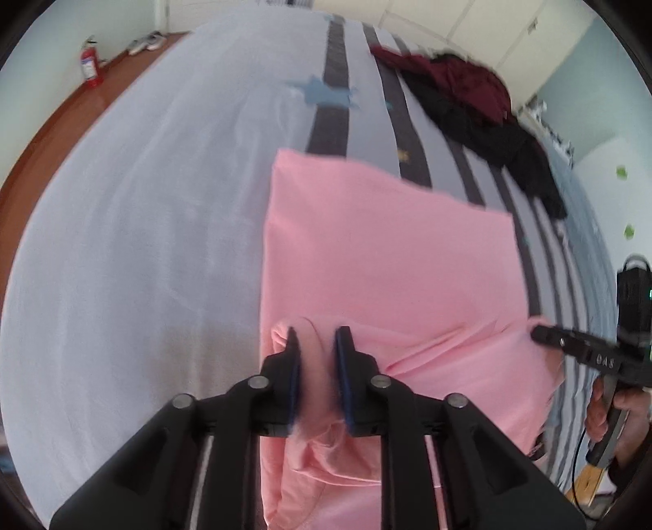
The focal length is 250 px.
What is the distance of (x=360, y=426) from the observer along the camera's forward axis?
0.210 ft

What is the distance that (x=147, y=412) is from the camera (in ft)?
0.35

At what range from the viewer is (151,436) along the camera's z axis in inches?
1.85
